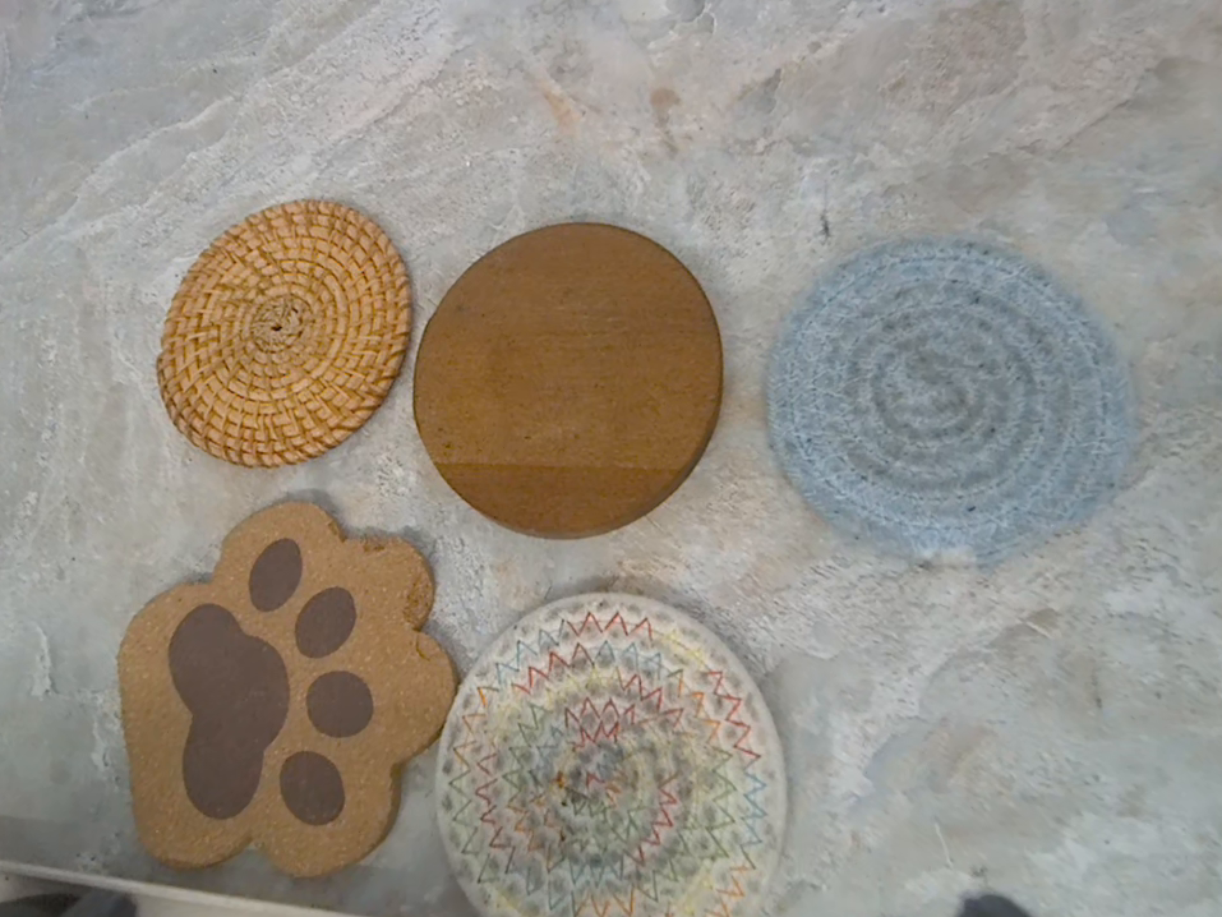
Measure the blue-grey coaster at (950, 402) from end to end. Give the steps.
Actual span ≈ 10.1 cm
Endpoints: (941, 553), (965, 238)
Span in the image = √((965 − 941)² + (553 − 238)²) = 316 px
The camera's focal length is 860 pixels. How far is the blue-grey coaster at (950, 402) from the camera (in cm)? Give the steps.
Distance from the camera = focal length × actual span / span in the image = 860 × 10.1 / 316 = 27.5 cm
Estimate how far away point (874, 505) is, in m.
0.267
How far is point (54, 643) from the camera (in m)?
0.325
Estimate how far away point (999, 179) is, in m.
0.296
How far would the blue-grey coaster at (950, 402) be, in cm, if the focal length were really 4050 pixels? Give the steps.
Distance from the camera = focal length × actual span / span in the image = 4050 × 10.1 / 316 = 129.4 cm
